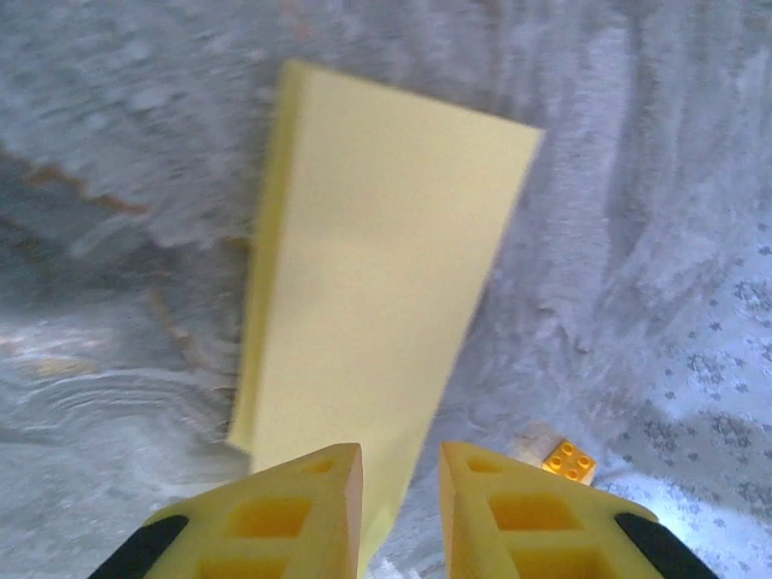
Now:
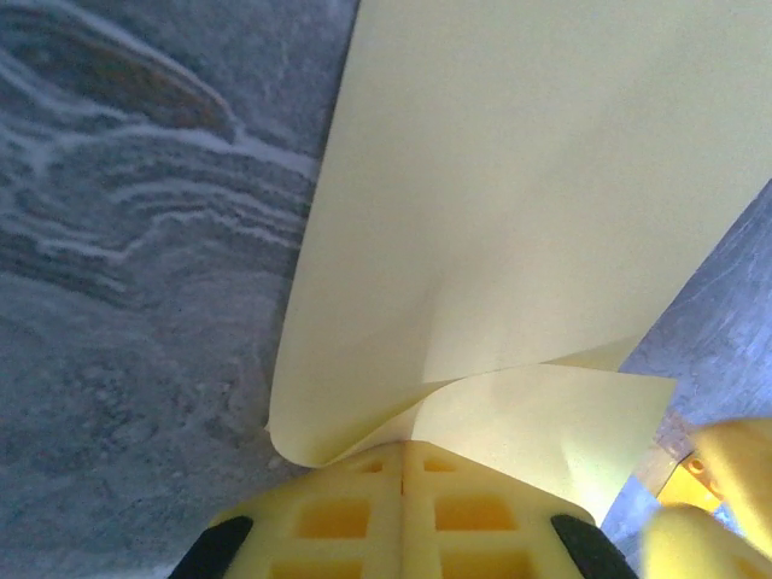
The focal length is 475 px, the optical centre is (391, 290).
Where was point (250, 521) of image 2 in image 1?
on the gripper
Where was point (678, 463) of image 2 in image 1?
[543, 462]
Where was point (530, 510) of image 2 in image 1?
on the gripper
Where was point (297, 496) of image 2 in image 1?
on the gripper
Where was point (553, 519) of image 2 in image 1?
on the gripper
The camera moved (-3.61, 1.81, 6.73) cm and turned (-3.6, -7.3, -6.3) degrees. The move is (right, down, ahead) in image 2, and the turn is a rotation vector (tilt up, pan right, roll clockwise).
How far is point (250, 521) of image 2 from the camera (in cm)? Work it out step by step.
In image 1: it moves with the camera, so can't triangulate
Depth ≈ 6.2 cm
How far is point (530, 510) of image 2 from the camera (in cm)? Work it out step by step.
In image 1: it moves with the camera, so can't triangulate
Depth ≈ 6.3 cm
